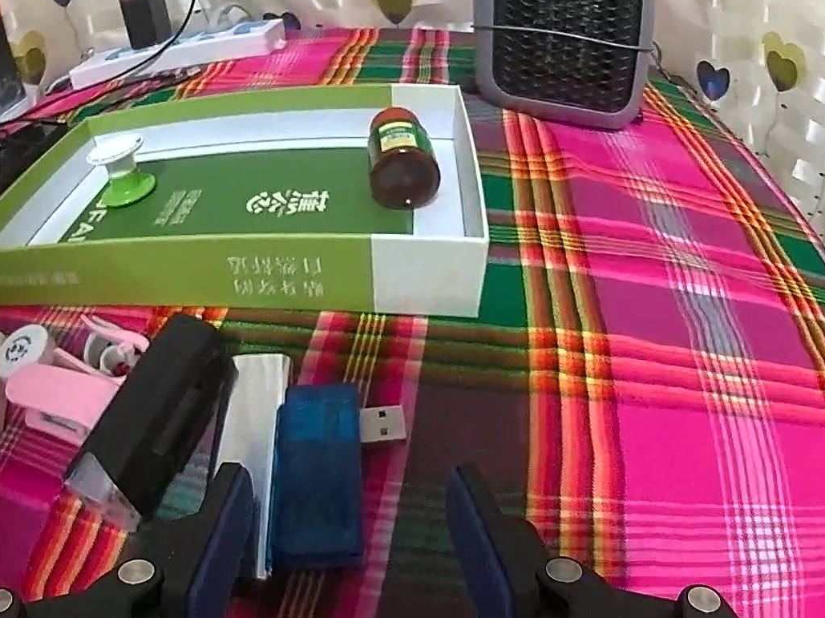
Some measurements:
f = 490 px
- Which is nearest the camera out of the translucent blue USB dongle at pixel x=318, y=466 and the shallow green cardboard box at pixel x=220, y=286?
A: the shallow green cardboard box B: the translucent blue USB dongle
- B
- In the real world, how wide is the translucent blue USB dongle at pixel x=318, y=466?
- 0.023 m.
- how far is it the shallow green cardboard box at pixel x=220, y=286 to the translucent blue USB dongle at pixel x=318, y=466
A: 0.083 m B: 0.122 m C: 0.263 m D: 0.179 m
- A
